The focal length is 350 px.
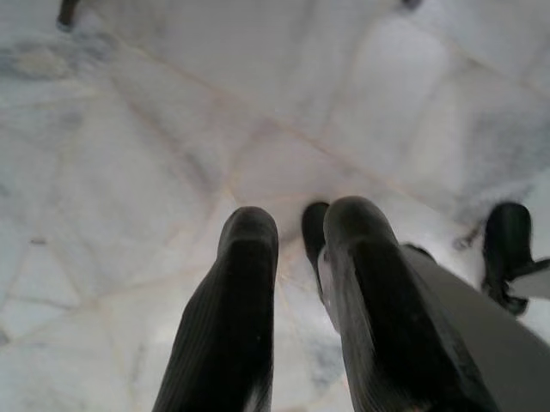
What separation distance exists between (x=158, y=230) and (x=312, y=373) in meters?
0.400

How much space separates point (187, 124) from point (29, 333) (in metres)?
0.547

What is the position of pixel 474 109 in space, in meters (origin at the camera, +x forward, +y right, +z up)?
(0.607, 0.340, 0.165)

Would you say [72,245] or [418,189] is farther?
[72,245]

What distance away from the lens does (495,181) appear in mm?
610

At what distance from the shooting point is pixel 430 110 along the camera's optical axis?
2.017 feet

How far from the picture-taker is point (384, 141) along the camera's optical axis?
624 millimetres

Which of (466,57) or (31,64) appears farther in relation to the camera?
(31,64)

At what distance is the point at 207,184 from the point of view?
66.0 cm

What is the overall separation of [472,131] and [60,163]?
76.5 cm

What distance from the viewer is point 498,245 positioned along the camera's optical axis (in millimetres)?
570

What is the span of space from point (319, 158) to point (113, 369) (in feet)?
1.940

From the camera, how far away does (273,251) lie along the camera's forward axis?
8.7 cm

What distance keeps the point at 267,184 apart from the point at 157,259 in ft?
0.845

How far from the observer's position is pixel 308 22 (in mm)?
632

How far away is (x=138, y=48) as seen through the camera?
0.662 metres

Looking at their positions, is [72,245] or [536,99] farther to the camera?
[72,245]

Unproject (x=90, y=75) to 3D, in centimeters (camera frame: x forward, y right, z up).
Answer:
(67.5, -35.8, 25.0)

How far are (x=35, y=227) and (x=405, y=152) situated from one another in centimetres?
72.6

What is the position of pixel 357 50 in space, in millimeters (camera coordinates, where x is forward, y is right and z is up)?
(626, 141, 275)

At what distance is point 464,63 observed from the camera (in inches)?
23.92
